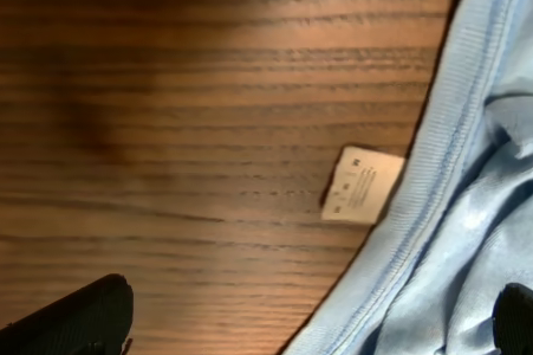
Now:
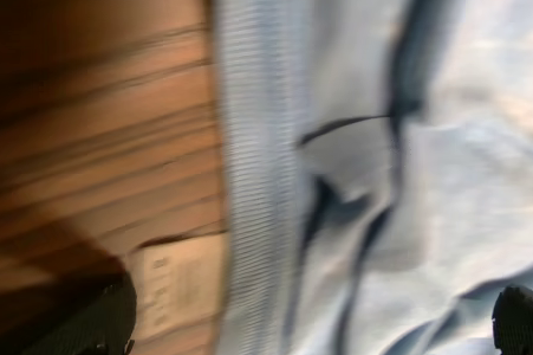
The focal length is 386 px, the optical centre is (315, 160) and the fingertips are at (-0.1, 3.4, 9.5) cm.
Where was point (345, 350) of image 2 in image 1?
[459, 300]
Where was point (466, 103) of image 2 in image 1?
out of view
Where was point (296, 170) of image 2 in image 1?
[474, 122]
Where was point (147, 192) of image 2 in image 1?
[368, 103]
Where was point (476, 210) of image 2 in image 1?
out of view
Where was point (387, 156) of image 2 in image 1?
out of view
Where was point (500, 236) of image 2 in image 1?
out of view
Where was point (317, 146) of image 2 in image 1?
[498, 106]
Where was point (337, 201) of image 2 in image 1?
[504, 156]
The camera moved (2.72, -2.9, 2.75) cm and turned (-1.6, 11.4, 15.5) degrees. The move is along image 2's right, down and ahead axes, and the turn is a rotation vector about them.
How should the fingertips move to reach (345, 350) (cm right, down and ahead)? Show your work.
In image 1: (459, 300)
Lens distortion: small
Corrected for the turn = (459, 300) rotated by (1.6, -11.4, -15.5) degrees = (405, 250)
Disparity in y = 250 - 350 = -100 px
Pixels from centre = 250 - 160 = 90 px
Depth = (focal length * move down - pixels from centre * move ahead) / disparity = (386 * (-2.9) - 90 * 2.75) / (-100) = (-1119.4 - 247.5) / (-100) = -1366.9 / (-100) = 13.7 cm
Right of the camera = (x - centre x) * depth / focal length = (345 - 315) * 13.7 / 386 = 1.1 cm
Down from the camera = (y - centre y) * depth / focal length = (350 - 160) * 13.7 / 386 = 6.7 cm
Offset = (right, down, depth) - fingertips = (1.1, 6.7, 13.7) - (-0.1, 3.4, 9.5) = (1.2, 3.3, 4.2) cm
Is that point where the fingertips would close? no
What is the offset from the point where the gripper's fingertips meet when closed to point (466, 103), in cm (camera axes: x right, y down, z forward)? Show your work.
In image 1: out of view, so can't triangulate
Depth by eye ~ 10.8 cm
Right of the camera = (x - centre x) * depth / focal length = (466 - 315) * 10.8 / 386 = 4.2 cm
Down from the camera = (y - centre y) * depth / focal length = (103 - 160) * 10.8 / 386 = -1.6 cm
Offset = (right, down, depth) - fingertips = (4.2, -1.6, 10.8) - (-0.1, 3.4, 9.5) = (4.3, -5.0, 1.3) cm
Is that point where the fingertips would close? no
